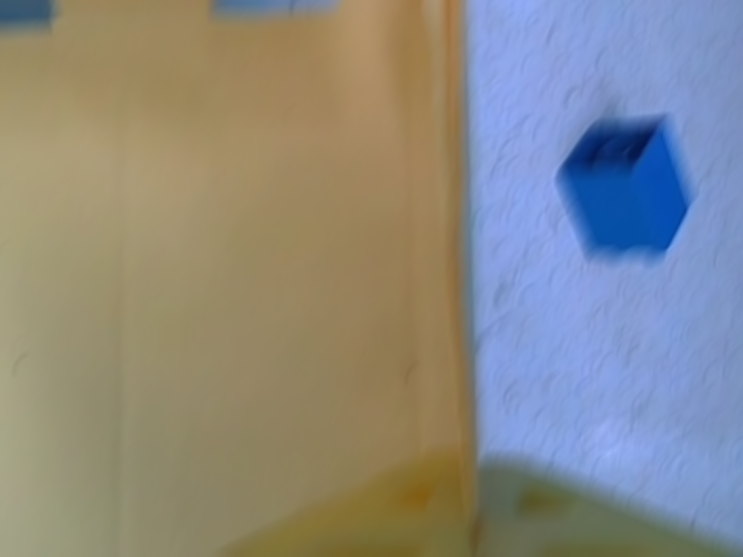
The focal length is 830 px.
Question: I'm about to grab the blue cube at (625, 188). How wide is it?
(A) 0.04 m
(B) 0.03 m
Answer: A

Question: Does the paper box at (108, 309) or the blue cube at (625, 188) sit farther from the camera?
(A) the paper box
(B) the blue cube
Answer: B

